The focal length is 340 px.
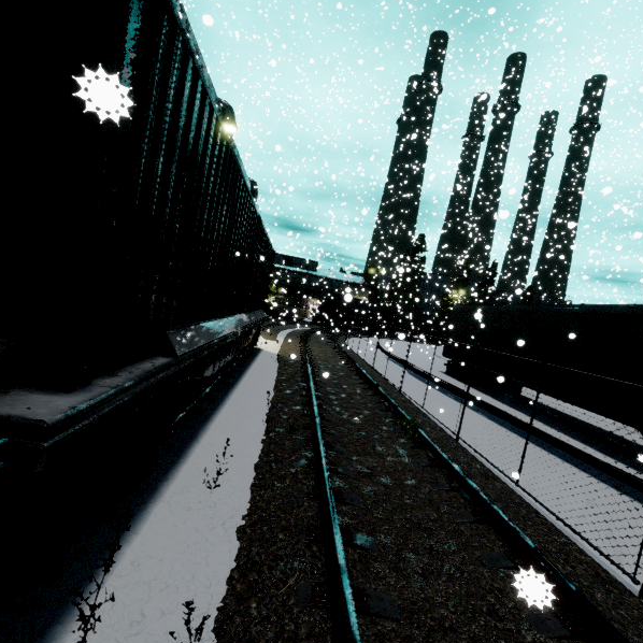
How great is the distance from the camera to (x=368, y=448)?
19.1ft

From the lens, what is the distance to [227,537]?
3146 millimetres

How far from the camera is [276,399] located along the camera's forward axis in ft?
25.8

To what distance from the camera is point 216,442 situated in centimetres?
487

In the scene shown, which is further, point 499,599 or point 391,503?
point 391,503

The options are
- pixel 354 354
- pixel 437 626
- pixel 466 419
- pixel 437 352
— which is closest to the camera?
pixel 437 626

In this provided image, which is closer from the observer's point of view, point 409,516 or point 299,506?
point 299,506

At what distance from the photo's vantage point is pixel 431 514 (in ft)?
13.6

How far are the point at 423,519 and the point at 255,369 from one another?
23.3 ft

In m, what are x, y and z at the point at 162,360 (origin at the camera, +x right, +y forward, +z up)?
(-1.44, 3.13, -0.37)

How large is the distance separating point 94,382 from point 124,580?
146 centimetres

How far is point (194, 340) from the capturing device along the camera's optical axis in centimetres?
400

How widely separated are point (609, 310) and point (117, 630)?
1147 centimetres

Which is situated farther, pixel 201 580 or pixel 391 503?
pixel 391 503

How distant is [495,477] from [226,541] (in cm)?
479

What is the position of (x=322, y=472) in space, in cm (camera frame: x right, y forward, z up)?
(1, 441, -197)

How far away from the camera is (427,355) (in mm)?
28077

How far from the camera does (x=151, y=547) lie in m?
2.76

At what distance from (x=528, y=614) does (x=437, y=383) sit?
13310 millimetres

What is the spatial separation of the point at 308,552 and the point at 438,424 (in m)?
6.51

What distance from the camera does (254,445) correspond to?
17.0 ft

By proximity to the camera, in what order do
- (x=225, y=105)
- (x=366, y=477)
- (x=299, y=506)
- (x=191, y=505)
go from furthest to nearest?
(x=225, y=105)
(x=366, y=477)
(x=299, y=506)
(x=191, y=505)

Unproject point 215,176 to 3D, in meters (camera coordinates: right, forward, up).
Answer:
(-1.29, 4.24, 1.75)
